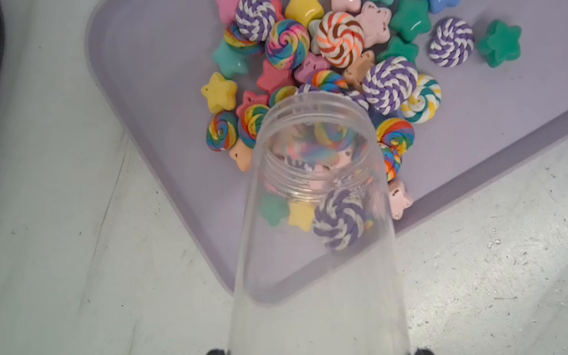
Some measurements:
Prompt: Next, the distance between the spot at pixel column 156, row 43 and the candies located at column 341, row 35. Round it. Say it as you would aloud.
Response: twelve centimetres

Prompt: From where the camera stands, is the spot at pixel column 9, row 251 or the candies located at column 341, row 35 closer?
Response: the candies located at column 341, row 35

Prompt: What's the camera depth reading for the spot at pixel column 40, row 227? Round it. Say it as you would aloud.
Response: twenty-six centimetres

